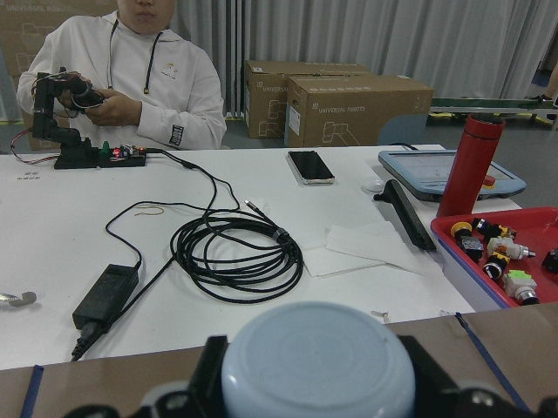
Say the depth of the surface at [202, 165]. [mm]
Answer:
963
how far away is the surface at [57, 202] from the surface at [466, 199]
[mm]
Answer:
799
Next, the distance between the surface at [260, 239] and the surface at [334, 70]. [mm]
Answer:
2407
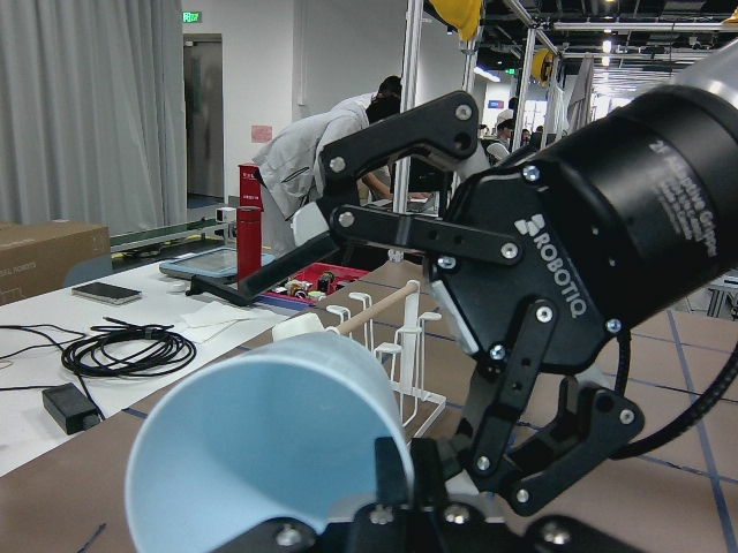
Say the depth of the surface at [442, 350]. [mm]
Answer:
953
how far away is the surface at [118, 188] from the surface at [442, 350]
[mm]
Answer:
3707
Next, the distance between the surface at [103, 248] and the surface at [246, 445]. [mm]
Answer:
3197
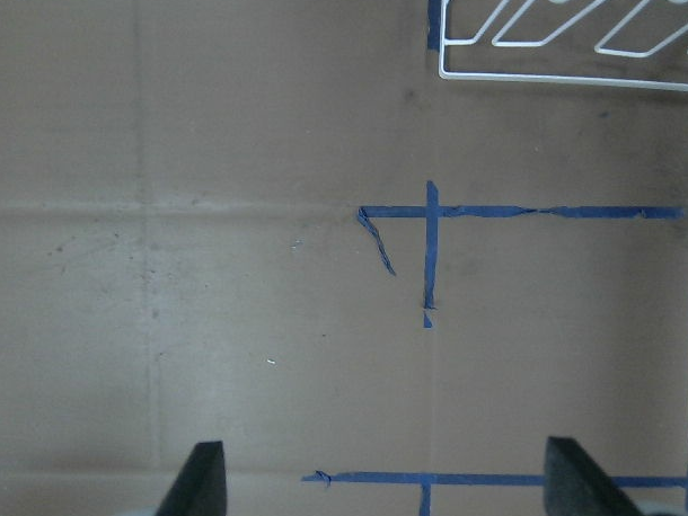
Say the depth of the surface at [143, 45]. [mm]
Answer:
447
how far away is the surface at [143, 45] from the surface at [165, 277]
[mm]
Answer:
201
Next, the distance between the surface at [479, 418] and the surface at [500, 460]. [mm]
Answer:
43
